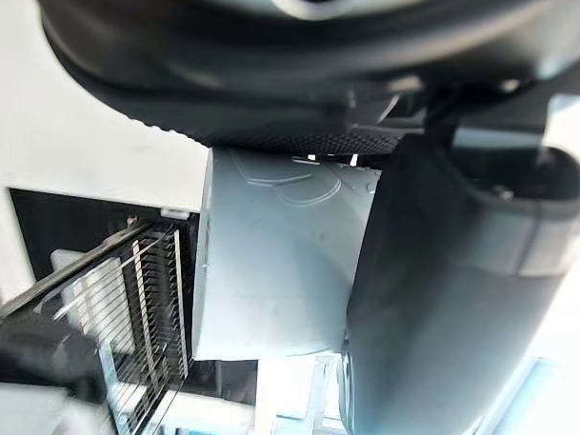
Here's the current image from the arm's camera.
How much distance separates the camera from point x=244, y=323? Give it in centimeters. 7.3 centimeters
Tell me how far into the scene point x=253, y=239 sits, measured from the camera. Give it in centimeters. 7.3 centimeters
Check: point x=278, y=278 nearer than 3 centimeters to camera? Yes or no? No
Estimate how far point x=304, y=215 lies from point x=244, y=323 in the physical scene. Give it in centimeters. 3.2 centimeters
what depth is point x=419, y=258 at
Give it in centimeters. 4.7 centimeters
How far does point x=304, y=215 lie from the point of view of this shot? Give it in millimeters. 78 millimeters
